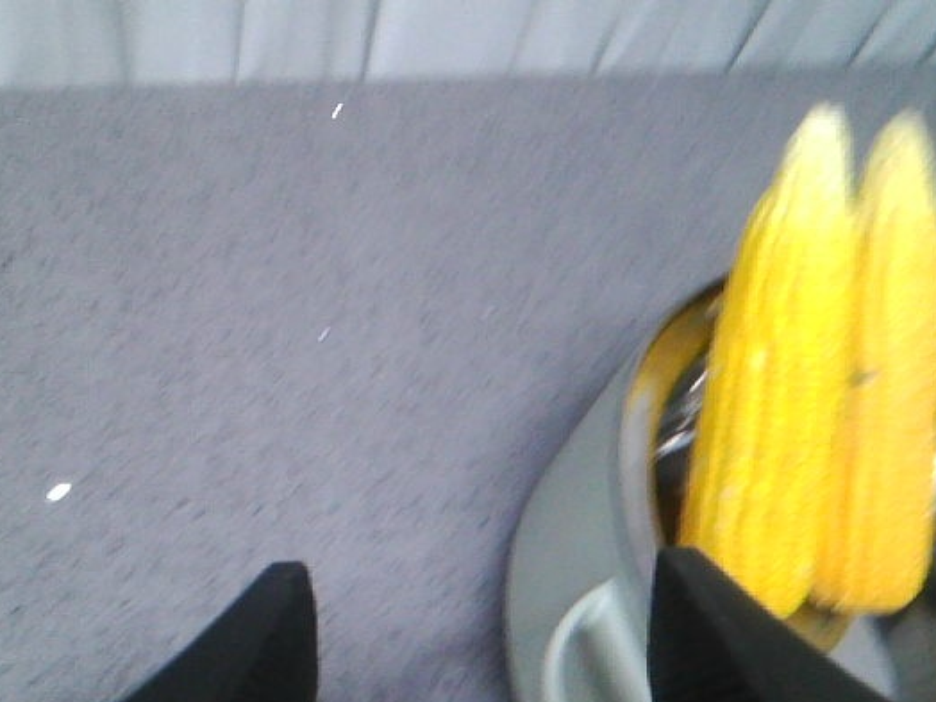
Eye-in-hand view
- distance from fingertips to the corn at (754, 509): 21.6 centimeters
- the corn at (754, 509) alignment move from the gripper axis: right: 10.0 centimeters; down: 8.2 centimeters
